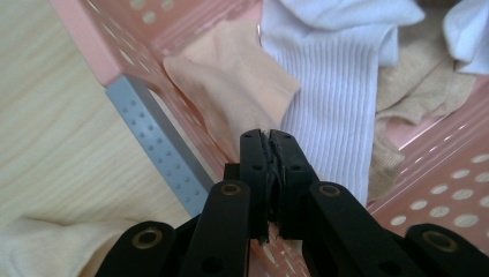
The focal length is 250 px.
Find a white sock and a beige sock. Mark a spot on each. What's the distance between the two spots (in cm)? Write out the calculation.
White sock: at (330, 58), depth ≈ 14.7 cm
Beige sock: at (240, 89), depth ≈ 15.7 cm
Difference across the image ≈ 5.6 cm
Depth difference = 15.7 − 14.7 = 1.0 cm
Total distance = √(difference across the image² + depth difference²) = √(5.6² + 1.0²) = 5.7 cm
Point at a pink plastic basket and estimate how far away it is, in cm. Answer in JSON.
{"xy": [141, 29], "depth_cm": 16.4}
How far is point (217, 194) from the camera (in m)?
0.07
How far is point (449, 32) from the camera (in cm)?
13.2
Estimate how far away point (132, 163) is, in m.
0.18
